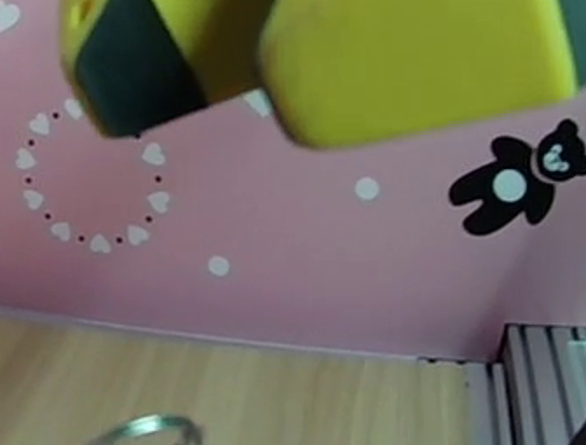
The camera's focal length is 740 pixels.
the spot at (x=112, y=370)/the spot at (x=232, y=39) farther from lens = The spot at (x=112, y=370).
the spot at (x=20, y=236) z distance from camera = 30.3 inches.
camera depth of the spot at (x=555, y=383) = 25.4 inches.
